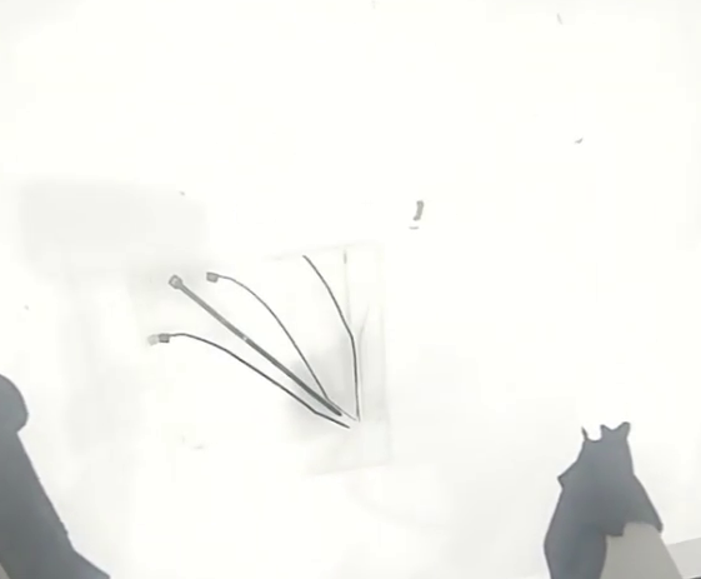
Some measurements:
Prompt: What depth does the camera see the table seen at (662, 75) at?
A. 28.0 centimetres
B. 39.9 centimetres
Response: A

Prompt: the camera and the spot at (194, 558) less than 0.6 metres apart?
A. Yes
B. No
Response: A

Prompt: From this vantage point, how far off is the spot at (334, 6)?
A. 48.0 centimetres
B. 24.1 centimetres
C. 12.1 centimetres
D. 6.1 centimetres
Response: B

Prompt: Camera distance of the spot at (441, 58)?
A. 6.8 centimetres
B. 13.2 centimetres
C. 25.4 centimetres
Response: C

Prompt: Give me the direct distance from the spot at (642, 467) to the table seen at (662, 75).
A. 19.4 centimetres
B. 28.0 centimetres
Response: A

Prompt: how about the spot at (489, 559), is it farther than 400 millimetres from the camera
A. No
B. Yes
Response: A

